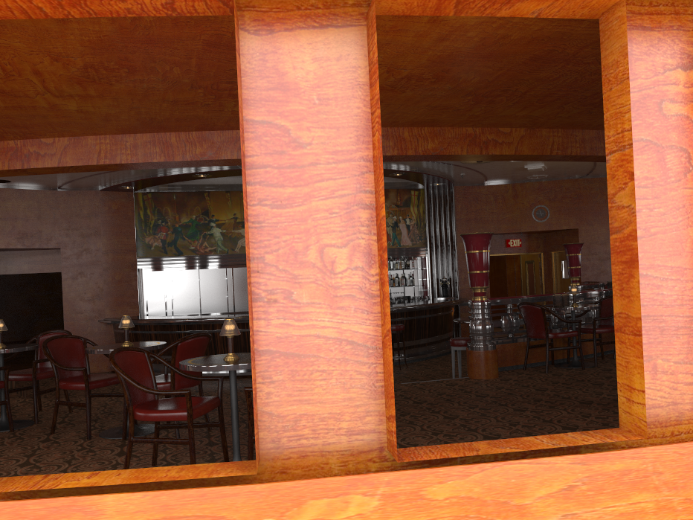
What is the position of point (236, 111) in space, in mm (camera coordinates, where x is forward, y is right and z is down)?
(4118, -679, -915)

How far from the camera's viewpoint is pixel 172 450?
188 inches

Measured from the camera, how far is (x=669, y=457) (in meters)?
2.08

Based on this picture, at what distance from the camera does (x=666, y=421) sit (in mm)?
2323

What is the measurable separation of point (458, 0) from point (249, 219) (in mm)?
966

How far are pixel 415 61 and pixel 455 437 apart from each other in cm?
271

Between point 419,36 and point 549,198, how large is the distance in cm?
1248

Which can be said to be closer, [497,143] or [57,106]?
[57,106]

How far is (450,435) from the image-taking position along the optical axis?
479 centimetres

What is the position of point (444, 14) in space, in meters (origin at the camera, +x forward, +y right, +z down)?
(2.23, 0.33, -0.82)

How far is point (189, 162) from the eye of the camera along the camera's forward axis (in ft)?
15.3

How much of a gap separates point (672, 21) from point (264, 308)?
5.85 feet

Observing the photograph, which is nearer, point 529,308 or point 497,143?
point 497,143

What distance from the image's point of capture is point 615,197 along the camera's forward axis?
7.43 feet

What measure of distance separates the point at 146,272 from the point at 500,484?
1254cm

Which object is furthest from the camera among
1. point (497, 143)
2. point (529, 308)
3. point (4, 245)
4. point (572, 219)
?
point (572, 219)

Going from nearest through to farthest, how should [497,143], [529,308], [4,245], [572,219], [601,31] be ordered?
[601,31]
[497,143]
[529,308]
[4,245]
[572,219]

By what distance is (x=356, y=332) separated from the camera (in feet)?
7.09

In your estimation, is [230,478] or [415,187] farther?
[415,187]

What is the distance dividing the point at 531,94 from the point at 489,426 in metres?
2.48

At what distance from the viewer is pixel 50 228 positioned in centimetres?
1270

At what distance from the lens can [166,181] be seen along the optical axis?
1229cm

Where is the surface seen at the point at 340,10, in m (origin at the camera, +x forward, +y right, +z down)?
(2.19, -0.02, -0.82)
